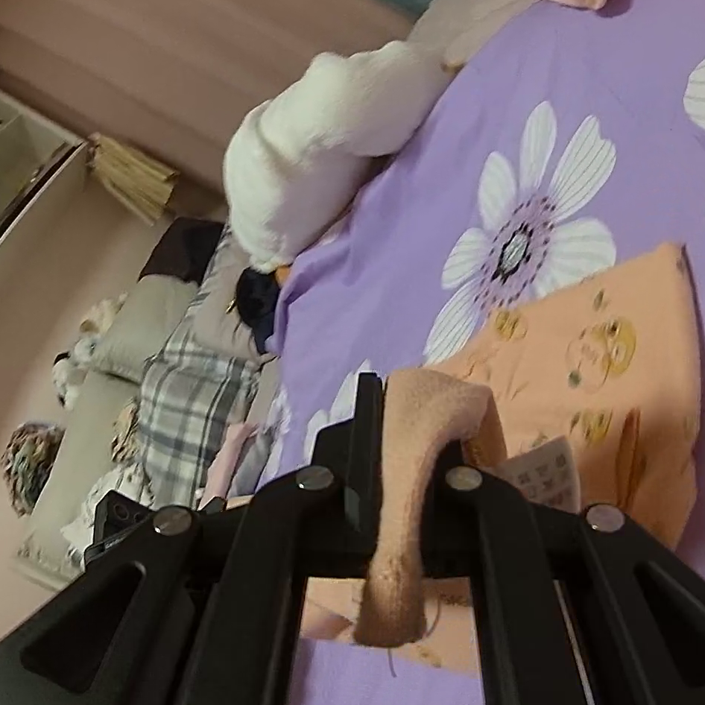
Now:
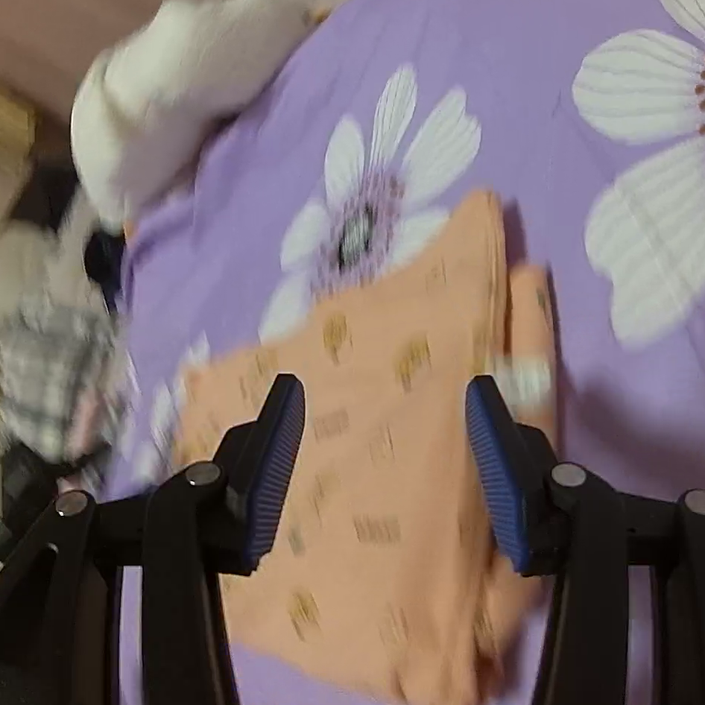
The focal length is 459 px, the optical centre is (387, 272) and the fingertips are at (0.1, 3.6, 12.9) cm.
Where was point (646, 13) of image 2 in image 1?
out of view
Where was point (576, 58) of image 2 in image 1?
[683, 76]
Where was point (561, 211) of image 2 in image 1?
[687, 200]
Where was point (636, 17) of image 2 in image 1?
out of view
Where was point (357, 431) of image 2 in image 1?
[537, 427]
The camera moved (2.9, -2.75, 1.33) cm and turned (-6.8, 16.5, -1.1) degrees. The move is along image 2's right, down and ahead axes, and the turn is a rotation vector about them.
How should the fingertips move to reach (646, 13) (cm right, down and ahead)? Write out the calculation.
Match in image 1: out of view, so can't triangulate
Depth ~ 21.0 cm
Right of the camera ~ 15.5 cm
Down from the camera ~ -15.5 cm
From the fingertips = (right, down, depth) - fingertips = (15.5, -15.5, 21.0) - (0.1, 3.6, 12.9) = (15.4, -19.1, 8.1) cm
Between the fingers? no
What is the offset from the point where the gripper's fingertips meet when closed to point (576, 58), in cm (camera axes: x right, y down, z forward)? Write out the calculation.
Match in image 1: (683, 76)
Lens distortion: too large to triangulate
Depth ~ 24.2 cm
Right of the camera ~ 11.6 cm
Down from the camera ~ -13.1 cm
From the fingertips = (right, down, depth) - fingertips = (11.6, -13.1, 24.2) - (0.1, 3.6, 12.9) = (11.5, -16.7, 11.3) cm
Between the fingers? no
